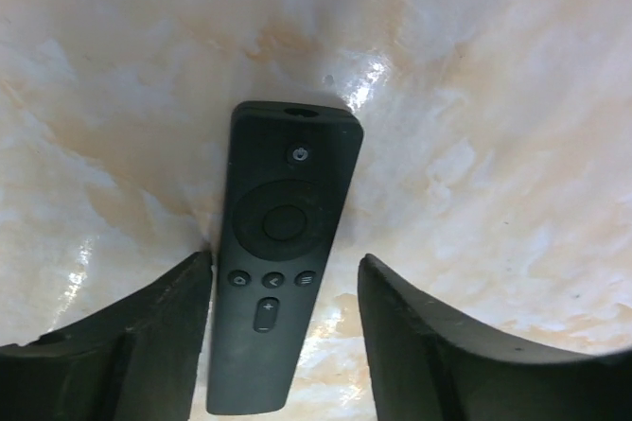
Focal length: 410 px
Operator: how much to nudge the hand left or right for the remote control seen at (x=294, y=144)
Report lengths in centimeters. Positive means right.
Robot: 0.4
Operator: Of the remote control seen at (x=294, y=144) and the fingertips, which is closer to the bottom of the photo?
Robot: the fingertips
